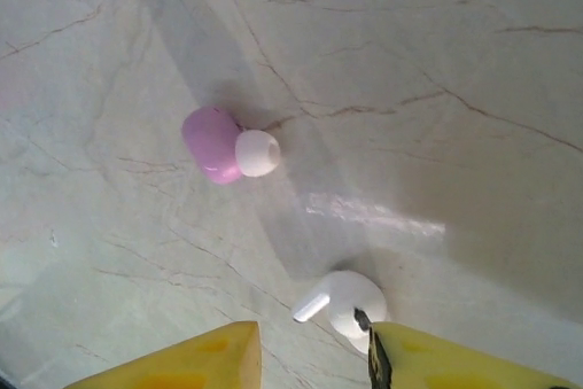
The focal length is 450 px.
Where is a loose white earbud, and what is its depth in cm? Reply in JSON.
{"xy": [341, 304], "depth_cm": 11.9}
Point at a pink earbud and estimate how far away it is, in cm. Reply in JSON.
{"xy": [222, 144], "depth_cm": 11.7}
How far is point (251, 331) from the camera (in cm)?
8.5
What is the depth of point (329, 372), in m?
0.144
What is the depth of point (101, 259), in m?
0.200
